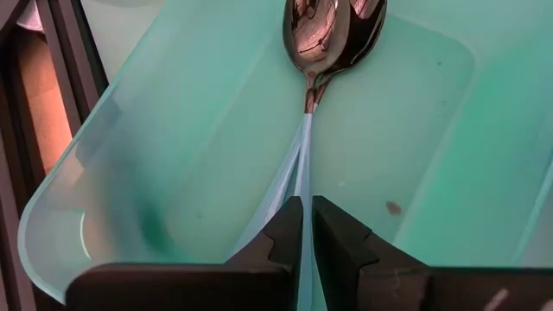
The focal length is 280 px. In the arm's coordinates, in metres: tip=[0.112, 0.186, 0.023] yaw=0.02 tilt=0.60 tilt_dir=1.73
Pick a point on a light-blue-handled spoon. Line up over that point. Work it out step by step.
Light-blue-handled spoon: pixel (304, 148)
Where the gripper would land: (305, 211)
Error right in the image ~ 0.001 m
Error up in the image ~ 0.031 m
Image right, in the arm's axes = (cos(yaw), sin(yaw)) = (cos(0.02), sin(0.02)) = (1.000, 0.020)
Image up, in the arm's axes = (-sin(yaw), cos(yaw)) = (-0.020, 1.000)
Move = error right * image right + error up * image up = 0.001 * (1.000, 0.020) + 0.031 * (-0.020, 1.000) = (0.000, 0.031) m
Goal = tip + move = (0.112, 0.186) + (0.000, 0.031) = (0.112, 0.217) m
Distance to move = sqrt(0.000**2 + 0.031**2) = 0.031 m
Lined up before moving (within 0.02 m)? 0.031 >= 0.02, so no
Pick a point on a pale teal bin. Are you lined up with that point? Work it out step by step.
Pale teal bin: pixel (173, 130)
Where the gripper would land: (305, 211)
Error right in the image ~ -0.069 m
Error up in the image ~ 0.043 m
Image right, in the arm's axes = (cos(yaw), sin(yaw)) = (cos(0.02), sin(0.02)) = (1.000, 0.020)
Image up, in the arm's axes = (-sin(yaw), cos(yaw)) = (-0.020, 1.000)
Move = error right * image right + error up * image up = -0.069 * (1.000, 0.020) + 0.043 * (-0.020, 1.000) = (-0.070, 0.042) m
Goal = tip + move = (0.112, 0.186) + (-0.070, 0.042) = (0.042, 0.228) m
Distance to move = sqrt((-0.070)**2 + 0.042**2) = 0.082 m
Lined up (within 0.02 m)? 0.082 >= 0.02, so no
